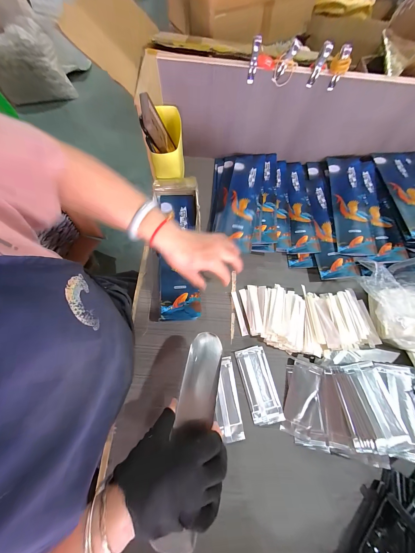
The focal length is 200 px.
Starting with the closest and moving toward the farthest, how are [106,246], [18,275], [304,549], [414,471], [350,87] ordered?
[18,275] < [304,549] < [414,471] < [350,87] < [106,246]

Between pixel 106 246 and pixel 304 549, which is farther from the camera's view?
pixel 106 246

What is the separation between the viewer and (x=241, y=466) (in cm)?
32.6

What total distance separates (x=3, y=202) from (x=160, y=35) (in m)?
0.804

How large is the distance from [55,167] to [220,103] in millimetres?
398

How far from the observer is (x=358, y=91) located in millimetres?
392

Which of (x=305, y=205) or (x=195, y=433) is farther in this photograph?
(x=305, y=205)

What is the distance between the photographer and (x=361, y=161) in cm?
51.5

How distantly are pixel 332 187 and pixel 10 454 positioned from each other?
0.669 meters

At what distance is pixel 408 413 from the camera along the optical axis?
0.302m

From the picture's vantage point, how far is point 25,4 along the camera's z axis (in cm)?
150.6

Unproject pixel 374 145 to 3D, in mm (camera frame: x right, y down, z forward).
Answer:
(407, -320, 486)

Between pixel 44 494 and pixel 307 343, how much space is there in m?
0.377

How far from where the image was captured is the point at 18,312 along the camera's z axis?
15.4cm

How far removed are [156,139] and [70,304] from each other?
1.185 ft

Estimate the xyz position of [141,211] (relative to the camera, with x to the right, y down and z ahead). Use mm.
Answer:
(-95, -94, 288)

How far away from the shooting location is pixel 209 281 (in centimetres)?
43.0

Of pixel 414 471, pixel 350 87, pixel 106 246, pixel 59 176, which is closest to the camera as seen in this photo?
pixel 59 176

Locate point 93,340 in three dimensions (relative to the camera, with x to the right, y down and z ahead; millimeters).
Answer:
(-119, 66, 207)

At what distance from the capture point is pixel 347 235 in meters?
0.440

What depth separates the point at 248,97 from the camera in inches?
17.54

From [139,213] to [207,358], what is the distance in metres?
0.250

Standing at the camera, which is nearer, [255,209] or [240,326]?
[240,326]
